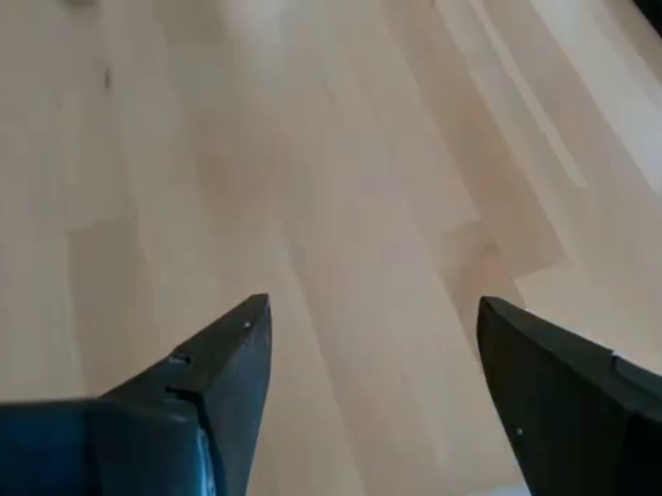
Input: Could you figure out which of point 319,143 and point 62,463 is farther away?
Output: Point 319,143
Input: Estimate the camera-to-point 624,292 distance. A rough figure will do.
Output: 31 centimeters
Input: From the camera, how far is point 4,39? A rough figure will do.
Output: 36 centimeters
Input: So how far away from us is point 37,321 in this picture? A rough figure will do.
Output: 28 centimeters
